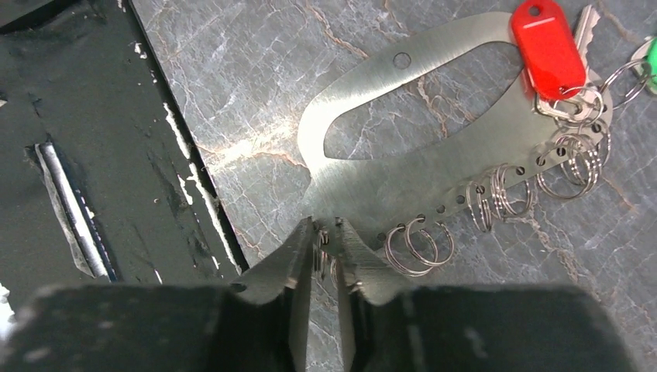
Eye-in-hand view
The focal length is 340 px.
### Once the picture is rotated 180 degrees, which would have the larger top-origin y pixel value, the red-tagged key at (539, 22) or the silver key at (583, 102)?
The red-tagged key.

### Suppose the right side of the image were blacked out. Would the silver key at (583, 102) be hidden?
Yes.

### Going to the red-tagged key at (539, 22) and then back again, does the gripper move leftward first, in the camera's view?
No.

